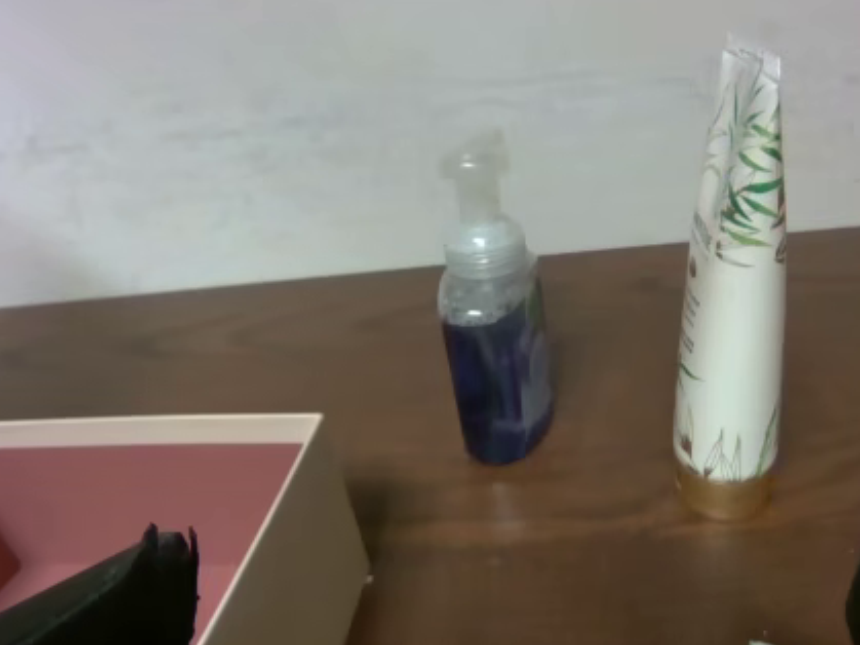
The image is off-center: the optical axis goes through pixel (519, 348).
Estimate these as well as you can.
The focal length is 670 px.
[request] Determine where the bottle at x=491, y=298 lies with respect to the gripper's fingertips, reporting x, y, z in centimeters with camera axes x right, y down, z forward.
[reply] (-1.3, -5.9, 23.1)
